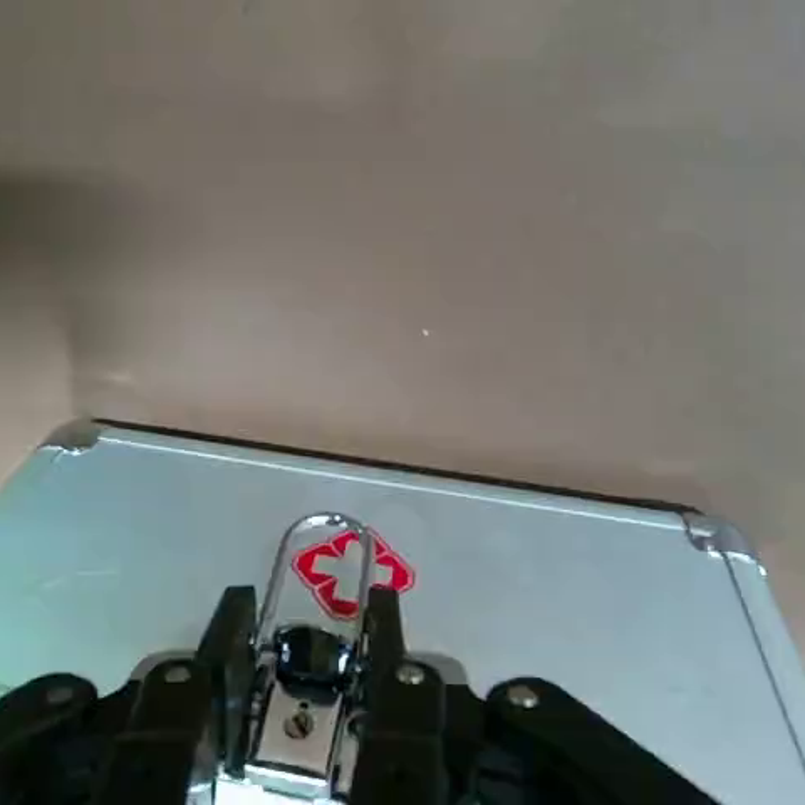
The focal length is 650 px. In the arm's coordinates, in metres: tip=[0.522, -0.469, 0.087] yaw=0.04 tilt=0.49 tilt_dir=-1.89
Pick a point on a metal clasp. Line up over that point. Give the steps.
Metal clasp: pixel (299, 658)
Spot straight below the gripper: (314, 622)
Error right in the picture: about 0.000 m
Error up in the picture: about 0.004 m
Picture right, in the arm's axes = (cos(yaw), sin(yaw)) = (cos(0.04), sin(0.04)) = (0.999, 0.040)
Picture up, in the arm's axes = (-sin(yaw), cos(yaw)) = (-0.040, 0.999)
Move = error right * picture right + error up * picture up = 0.000 * (0.999, 0.040) + 0.004 * (-0.040, 0.999) = (0.000, 0.004) m
Goal = tip + move = (0.522, -0.469) + (0.000, 0.004) = (0.522, -0.465) m
Distance to move = sqrt(0.000^2 + 0.004^2) = 0.004 m
Lined up to begin with (within 0.02 m)? 0.004 < 0.02, so yes
